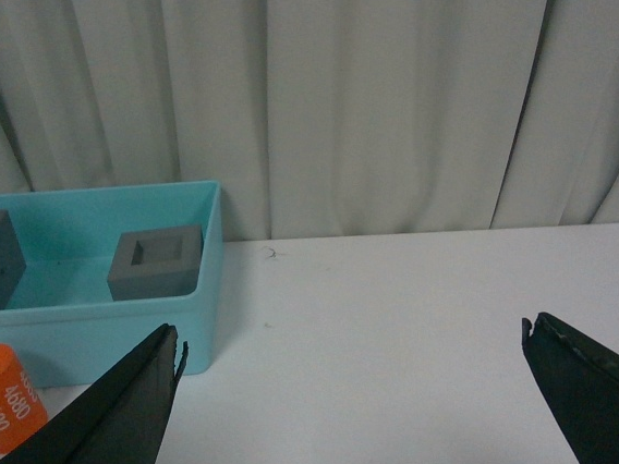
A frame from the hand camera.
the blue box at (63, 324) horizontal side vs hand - Left
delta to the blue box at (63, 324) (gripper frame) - Left: 0.208 m; down: 0.181 m; forward: 0.199 m
